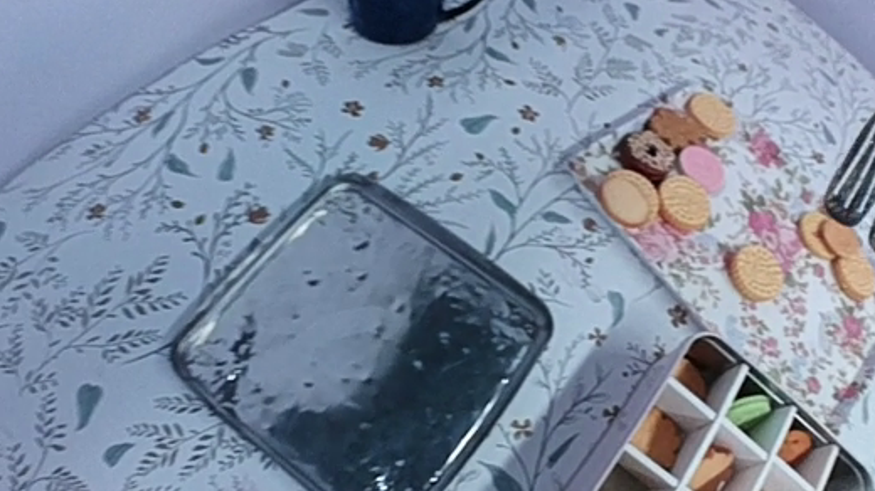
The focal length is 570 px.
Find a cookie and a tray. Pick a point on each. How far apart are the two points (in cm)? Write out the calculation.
Cookie: at (626, 194), depth: about 40.6 cm
Tray: at (816, 342), depth: about 39.3 cm
Gap across the image: about 20.0 cm
Depth gap = 40.6 - 39.3 = 1.3 cm
Total distance = sqrt(gap across the image^2 + depth gap^2) = sqrt(20.0^2 + 1.3^2) = 20.0 cm
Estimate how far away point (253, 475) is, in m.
0.310
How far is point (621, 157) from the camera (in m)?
0.438
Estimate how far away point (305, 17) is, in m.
0.476
